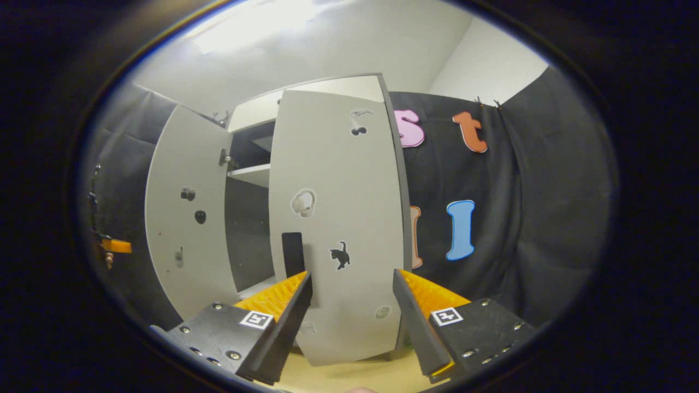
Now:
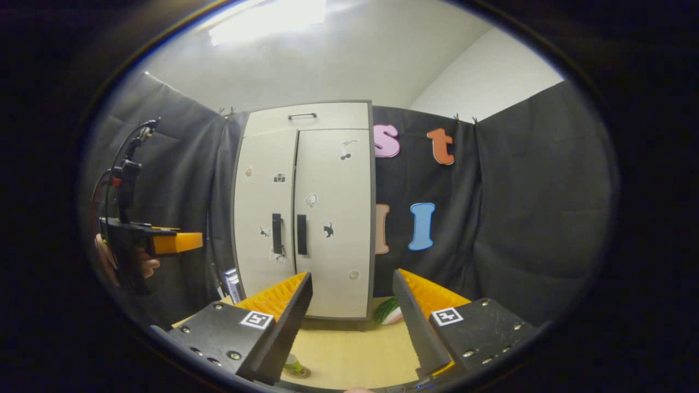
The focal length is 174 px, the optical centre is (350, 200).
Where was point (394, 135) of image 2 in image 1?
[415, 121]
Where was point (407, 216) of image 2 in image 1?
[443, 218]
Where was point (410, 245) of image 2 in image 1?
[449, 255]
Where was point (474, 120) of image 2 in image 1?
[496, 103]
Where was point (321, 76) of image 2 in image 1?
[323, 74]
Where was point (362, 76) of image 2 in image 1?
[367, 70]
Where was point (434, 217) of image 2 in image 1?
[474, 217]
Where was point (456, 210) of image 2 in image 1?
[498, 207]
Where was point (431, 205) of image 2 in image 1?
[470, 202]
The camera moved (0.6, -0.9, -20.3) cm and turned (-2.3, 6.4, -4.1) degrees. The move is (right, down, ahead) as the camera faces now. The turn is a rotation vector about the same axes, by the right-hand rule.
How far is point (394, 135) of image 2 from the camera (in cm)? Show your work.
In image 1: (415, 121)
Lens distortion: too large to triangulate
Estimated depth ≈ 93.6 cm
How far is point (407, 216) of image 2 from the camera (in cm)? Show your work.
In image 1: (443, 218)
Lens distortion: too large to triangulate
Estimated depth ≈ 93.8 cm
